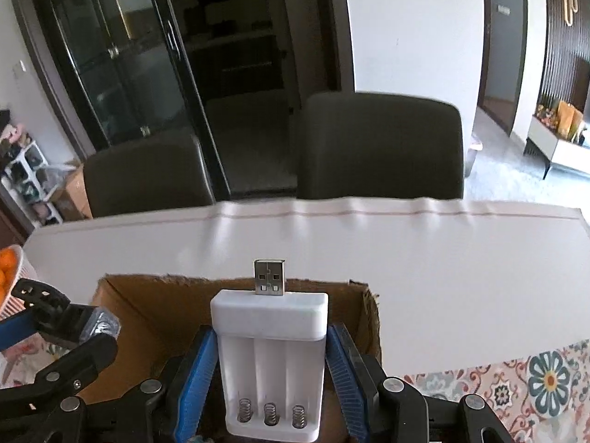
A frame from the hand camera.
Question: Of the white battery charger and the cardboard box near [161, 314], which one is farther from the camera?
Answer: the cardboard box

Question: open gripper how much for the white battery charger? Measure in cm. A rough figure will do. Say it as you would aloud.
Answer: four centimetres

